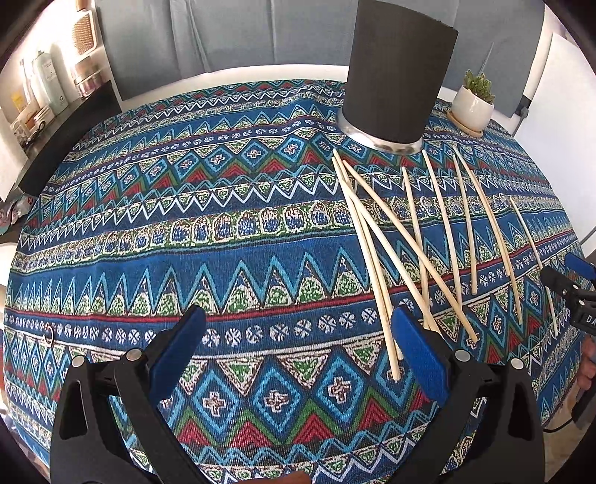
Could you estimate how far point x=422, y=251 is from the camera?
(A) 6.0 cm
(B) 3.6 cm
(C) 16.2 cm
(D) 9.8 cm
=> C
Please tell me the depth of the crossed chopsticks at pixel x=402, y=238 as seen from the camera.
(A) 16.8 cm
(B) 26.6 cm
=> A
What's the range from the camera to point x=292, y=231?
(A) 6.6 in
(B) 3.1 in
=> A
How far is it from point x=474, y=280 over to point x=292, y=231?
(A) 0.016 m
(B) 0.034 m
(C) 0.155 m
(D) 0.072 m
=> C
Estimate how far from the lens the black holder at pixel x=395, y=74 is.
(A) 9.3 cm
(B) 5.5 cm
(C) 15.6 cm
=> C
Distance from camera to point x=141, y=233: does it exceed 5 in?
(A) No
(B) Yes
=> B
